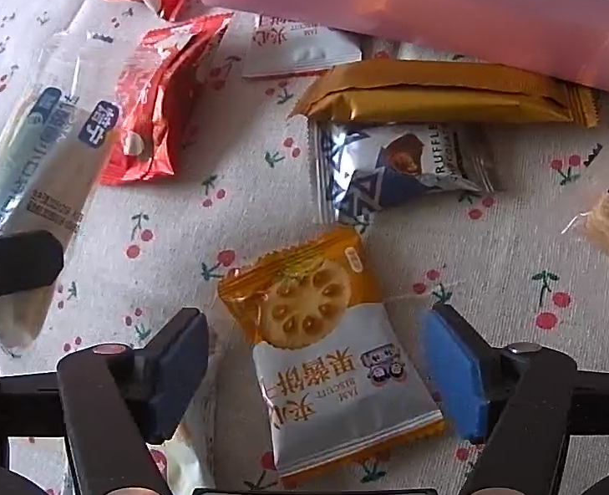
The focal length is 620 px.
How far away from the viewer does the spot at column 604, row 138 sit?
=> 0.188 m.
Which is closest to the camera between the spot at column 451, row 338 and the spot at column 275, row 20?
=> The spot at column 451, row 338 is the nearer one.
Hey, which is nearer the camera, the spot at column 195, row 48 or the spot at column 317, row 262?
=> The spot at column 317, row 262 is closest.
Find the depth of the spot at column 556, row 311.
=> 0.179 m from the camera.
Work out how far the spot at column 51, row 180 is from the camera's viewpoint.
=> The depth is 0.193 m.
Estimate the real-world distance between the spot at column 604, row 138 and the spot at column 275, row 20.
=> I get 0.141 m.
